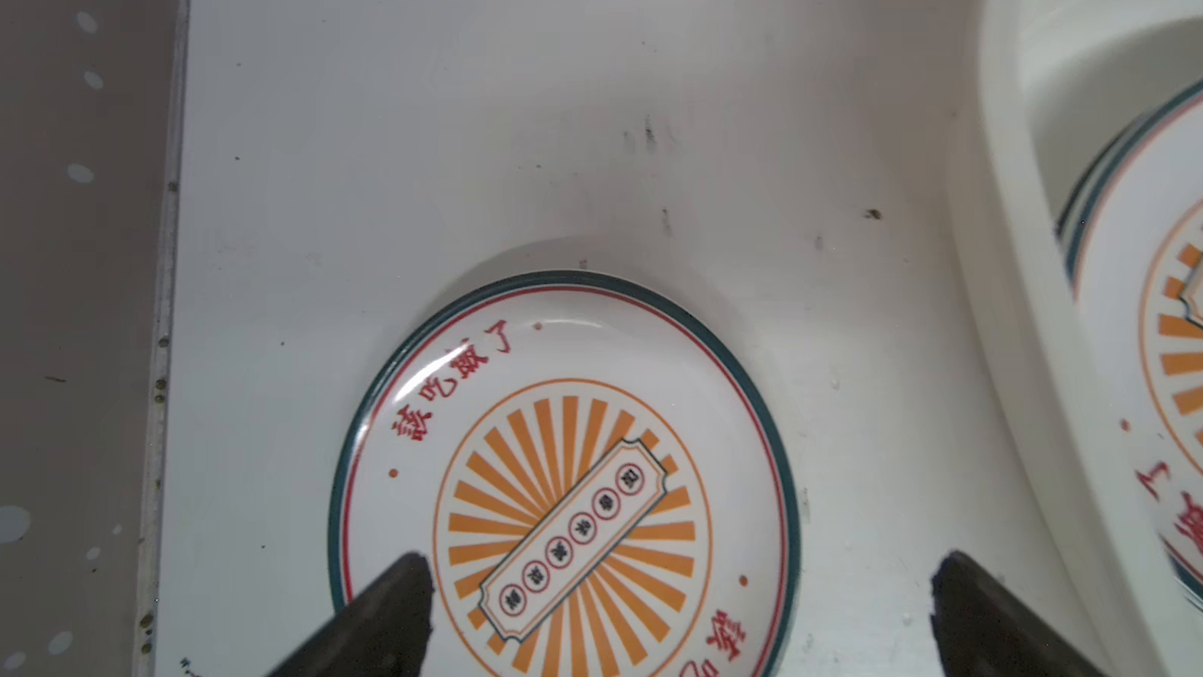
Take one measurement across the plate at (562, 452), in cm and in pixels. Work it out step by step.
True size: about 18.1 cm
Opposite edges: (330, 513), (794, 509)
Size in the image = sqrt((794 - 330)^2 + (513 - 509)^2) = 464 px
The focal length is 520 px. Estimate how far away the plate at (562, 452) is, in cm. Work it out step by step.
Depth = focal length * true size / size in the image = 520 * 18.1 / 464 = 20.3 cm
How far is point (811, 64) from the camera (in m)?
0.218
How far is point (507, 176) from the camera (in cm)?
23.1
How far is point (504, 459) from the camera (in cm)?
21.0
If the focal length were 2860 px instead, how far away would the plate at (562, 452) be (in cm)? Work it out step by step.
Depth = focal length * true size / size in the image = 2860 * 18.1 / 464 = 111.6 cm
